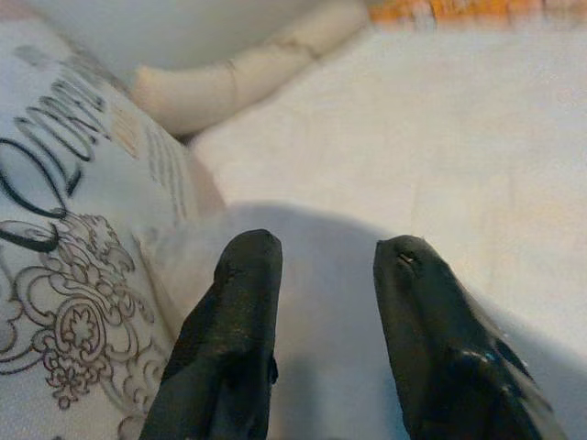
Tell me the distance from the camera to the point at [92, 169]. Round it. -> 29 centimetres.
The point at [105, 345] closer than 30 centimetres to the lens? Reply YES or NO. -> YES.
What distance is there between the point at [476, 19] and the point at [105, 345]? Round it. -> 101 centimetres.
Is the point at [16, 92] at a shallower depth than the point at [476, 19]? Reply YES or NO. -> YES.
